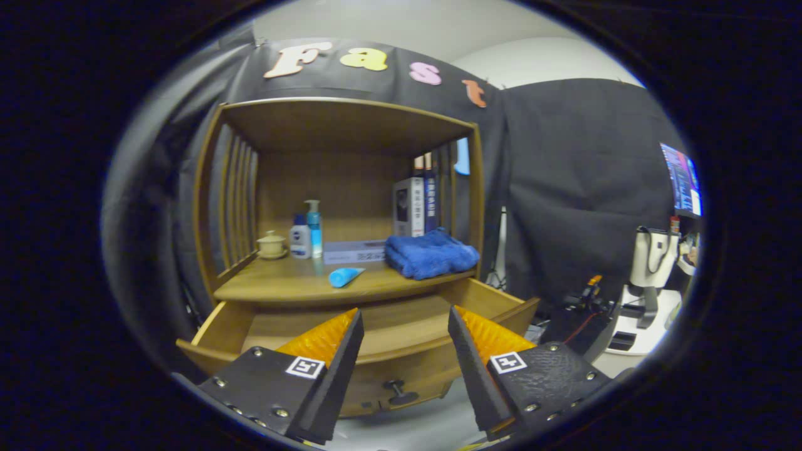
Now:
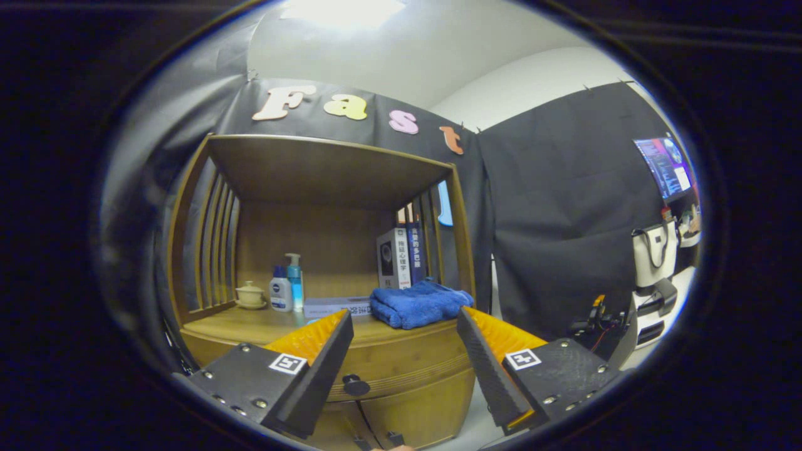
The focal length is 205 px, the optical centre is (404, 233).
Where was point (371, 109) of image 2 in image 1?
[392, 61]
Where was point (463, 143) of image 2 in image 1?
[487, 97]
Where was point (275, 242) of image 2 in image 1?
[294, 189]
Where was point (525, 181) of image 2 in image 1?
[546, 143]
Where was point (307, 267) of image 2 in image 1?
[326, 213]
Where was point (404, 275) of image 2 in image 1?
[418, 223]
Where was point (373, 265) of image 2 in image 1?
[389, 210]
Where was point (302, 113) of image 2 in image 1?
[318, 67]
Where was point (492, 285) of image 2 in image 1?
[499, 237]
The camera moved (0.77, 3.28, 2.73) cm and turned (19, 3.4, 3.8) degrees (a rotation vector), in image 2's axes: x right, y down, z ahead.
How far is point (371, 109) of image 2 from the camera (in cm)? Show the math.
Same point in image 1: (392, 61)
Lens distortion: too large to triangulate
Estimated depth ≈ 86.0 cm
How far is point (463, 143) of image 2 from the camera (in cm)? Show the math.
Same point in image 1: (487, 97)
Lens distortion: too large to triangulate
Estimated depth ≈ 125.3 cm
